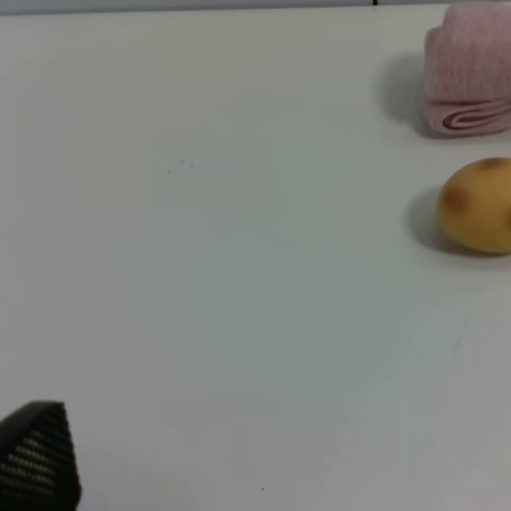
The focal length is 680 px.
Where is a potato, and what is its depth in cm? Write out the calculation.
Position in the image: (497, 205)
Endpoints: (495, 158), (495, 253)
Size in the image = 253 − 158 = 95 px
Physical size ≈ 6.2 cm
Depth = focal length × physical size / size in the image = 680 × 6.2 / 95 = 44.4 cm
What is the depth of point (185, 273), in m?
0.461
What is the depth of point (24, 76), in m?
0.602
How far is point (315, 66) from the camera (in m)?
0.603
